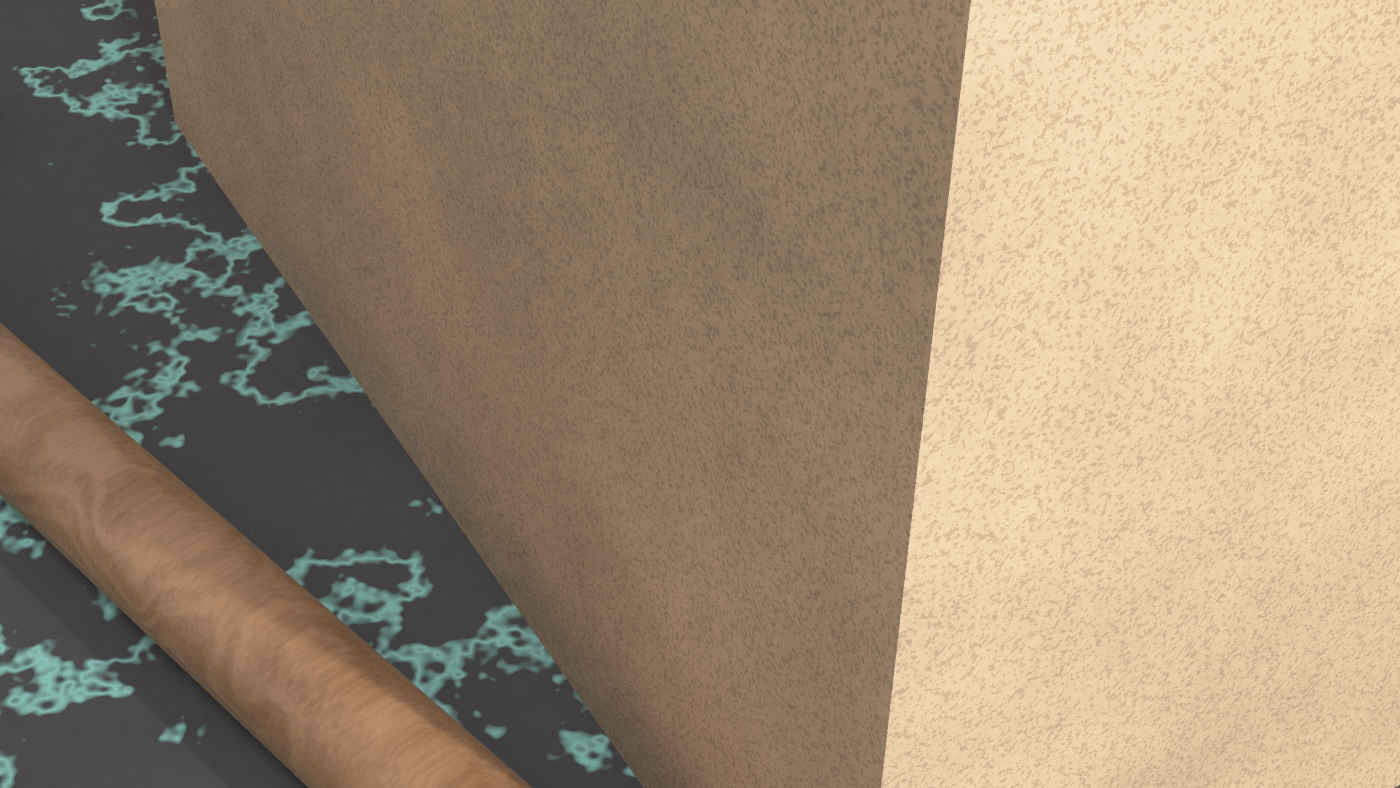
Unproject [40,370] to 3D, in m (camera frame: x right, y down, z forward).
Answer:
(-0.130, -0.005, 0.438)

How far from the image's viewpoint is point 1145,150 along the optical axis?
24.9 centimetres

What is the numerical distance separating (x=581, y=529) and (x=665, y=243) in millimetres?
85

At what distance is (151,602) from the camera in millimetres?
399

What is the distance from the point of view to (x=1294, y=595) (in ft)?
1.090

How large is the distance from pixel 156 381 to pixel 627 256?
0.186 m

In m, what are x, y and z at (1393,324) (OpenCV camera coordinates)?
(0.094, -0.009, 0.300)

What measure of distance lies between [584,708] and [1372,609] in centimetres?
14.1

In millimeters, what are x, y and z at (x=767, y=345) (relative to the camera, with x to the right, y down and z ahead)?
(9, -6, 288)

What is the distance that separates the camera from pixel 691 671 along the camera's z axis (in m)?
0.353

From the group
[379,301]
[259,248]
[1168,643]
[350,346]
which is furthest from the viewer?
[259,248]

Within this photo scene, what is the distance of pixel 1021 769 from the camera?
1.051ft

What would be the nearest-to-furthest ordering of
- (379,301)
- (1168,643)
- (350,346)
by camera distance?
(1168,643) < (379,301) < (350,346)

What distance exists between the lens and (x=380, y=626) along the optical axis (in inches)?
16.58

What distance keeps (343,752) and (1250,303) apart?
6.81 inches

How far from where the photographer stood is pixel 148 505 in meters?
0.408

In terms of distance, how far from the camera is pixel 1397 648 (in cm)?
36.2

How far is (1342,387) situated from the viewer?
0.303 m

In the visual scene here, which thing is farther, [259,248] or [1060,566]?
[259,248]

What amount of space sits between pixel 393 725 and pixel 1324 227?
17.7 centimetres

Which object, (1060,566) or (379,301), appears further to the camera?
(379,301)

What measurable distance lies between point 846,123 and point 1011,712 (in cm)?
9.9
